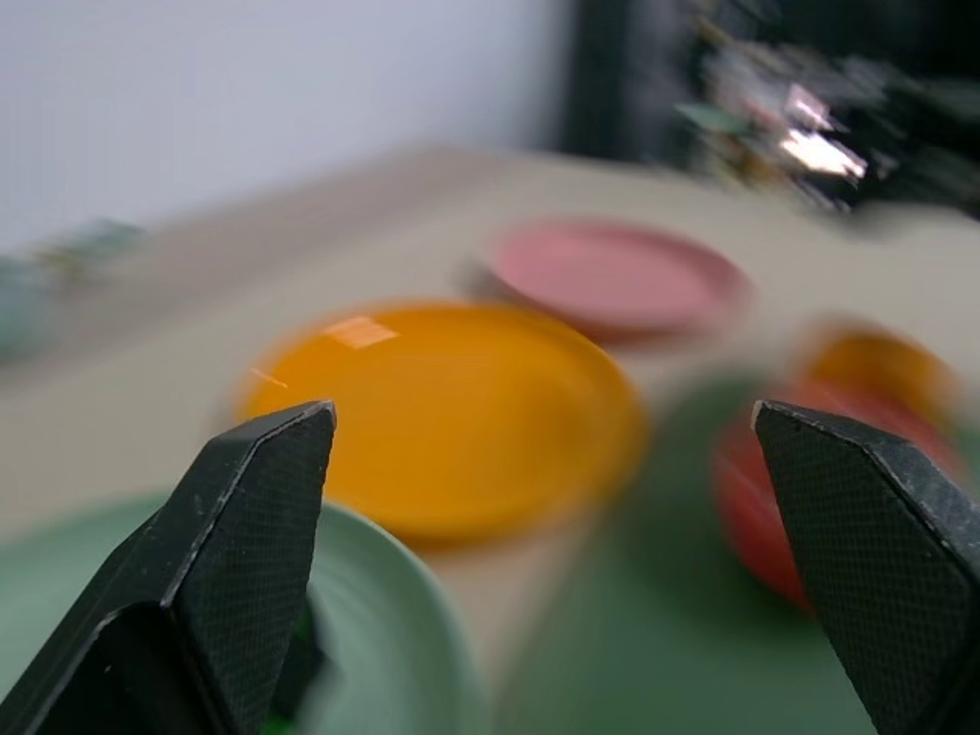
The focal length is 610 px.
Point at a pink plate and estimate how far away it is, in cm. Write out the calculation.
Position in the image: (676, 291)
Edge pixels: (494, 264), (738, 299)
Size in the image = sqrt((738 - 494)**2 + (299 - 264)**2) = 246 px
Physical size ~ 17.8 cm
Distance from the camera = focal length * physical size / size in the image = 610 * 17.8 / 246 = 44.1 cm
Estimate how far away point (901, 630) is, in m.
0.066
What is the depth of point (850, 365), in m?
0.273
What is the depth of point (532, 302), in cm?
39.8
